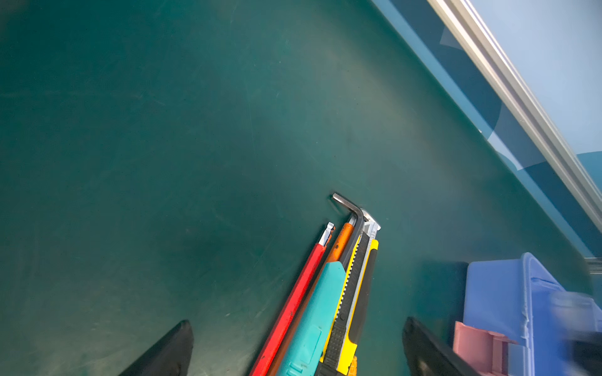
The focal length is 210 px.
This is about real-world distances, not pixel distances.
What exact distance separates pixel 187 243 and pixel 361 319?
161 millimetres

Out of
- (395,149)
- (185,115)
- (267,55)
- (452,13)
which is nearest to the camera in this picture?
(185,115)

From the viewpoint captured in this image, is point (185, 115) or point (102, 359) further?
point (185, 115)

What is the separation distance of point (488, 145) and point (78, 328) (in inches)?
26.11

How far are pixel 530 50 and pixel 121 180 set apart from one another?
0.59 metres

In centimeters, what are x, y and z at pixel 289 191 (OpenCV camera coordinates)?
(-0.8, -0.8, 21.3)

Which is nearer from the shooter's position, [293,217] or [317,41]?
[293,217]

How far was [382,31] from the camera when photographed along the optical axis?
0.36 metres

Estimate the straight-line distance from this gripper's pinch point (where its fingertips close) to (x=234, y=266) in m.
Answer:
0.10

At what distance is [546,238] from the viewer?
486mm

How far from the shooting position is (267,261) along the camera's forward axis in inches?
7.43

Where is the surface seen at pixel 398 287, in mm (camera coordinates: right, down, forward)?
(120, 98, 251)

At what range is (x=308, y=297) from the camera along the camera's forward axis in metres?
0.19

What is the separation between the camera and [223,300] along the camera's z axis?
167 millimetres

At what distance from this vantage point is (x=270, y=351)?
6.62 inches

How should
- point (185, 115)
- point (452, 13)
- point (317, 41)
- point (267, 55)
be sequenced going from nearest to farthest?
point (185, 115)
point (267, 55)
point (317, 41)
point (452, 13)

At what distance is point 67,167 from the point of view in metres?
0.14

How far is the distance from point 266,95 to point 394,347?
225 millimetres

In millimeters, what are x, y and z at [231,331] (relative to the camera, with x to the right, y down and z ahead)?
(-52, 96, 165)

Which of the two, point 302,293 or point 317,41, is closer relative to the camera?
point 302,293

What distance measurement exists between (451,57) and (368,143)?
27.1 centimetres

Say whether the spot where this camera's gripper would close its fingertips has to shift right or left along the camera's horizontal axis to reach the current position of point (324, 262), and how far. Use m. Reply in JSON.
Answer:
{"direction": "right", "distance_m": 0.028}

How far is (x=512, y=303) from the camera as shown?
249mm

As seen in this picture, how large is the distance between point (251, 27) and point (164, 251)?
23.4 centimetres

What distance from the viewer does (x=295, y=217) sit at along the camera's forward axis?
0.688 ft

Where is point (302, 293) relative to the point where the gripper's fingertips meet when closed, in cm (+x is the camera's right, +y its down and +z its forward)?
(0.5, 2.8, 9.6)

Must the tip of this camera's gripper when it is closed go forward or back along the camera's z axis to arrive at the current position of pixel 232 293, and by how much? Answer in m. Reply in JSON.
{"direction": "forward", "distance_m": 0.076}
